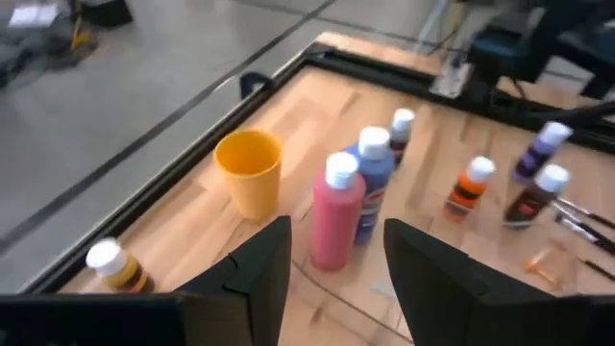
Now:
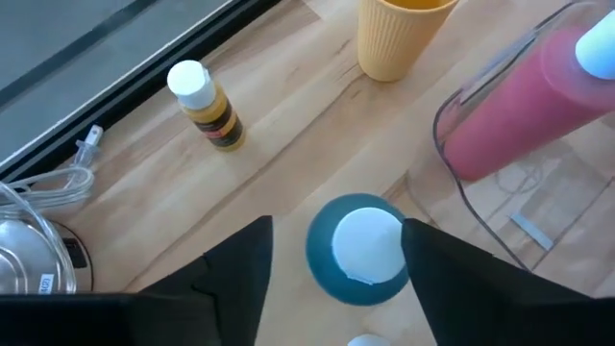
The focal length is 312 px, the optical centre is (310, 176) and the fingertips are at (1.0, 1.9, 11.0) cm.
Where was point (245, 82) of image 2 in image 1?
[156, 245]
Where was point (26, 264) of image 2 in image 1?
out of view
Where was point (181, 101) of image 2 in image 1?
[98, 272]
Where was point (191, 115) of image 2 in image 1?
[108, 281]
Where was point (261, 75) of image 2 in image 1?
[168, 238]
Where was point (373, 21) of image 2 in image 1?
[237, 186]
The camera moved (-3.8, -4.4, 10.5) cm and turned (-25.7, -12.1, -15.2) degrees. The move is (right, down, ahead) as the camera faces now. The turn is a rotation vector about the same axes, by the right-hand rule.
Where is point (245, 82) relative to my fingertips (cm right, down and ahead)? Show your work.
Match in image 1: (156, 245)
Lens distortion: small, but the shift is too small to rely on once the turn is undone
Estimated depth ≈ 31.6 cm
Right of the camera = (x - centre x) · depth / focal length = (245 - 310) · 31.6 / 312 = -6.6 cm
Down from the camera = (y - centre y) · depth / focal length = (82 - 176) · 31.6 / 312 = -9.5 cm
From the fingertips = (right, down, depth) - fingertips = (-6.6, -9.5, 31.6) - (1.0, 1.9, 11.0) = (-7.6, -11.4, 20.6) cm
If I closed now, would that point be between the fingertips? no
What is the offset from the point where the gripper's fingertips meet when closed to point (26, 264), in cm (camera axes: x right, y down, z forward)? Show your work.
Match in image 1: out of view, so can't triangulate
Estimated depth ≈ 23.5 cm
Right of the camera ≈ -21.7 cm
Down from the camera ≈ 6.8 cm
From the fingertips = (right, down, depth) - fingertips = (-21.7, 6.8, 23.5) - (1.0, 1.9, 11.0) = (-22.7, 4.9, 12.5) cm
If I closed now, would that point be between the fingertips? no
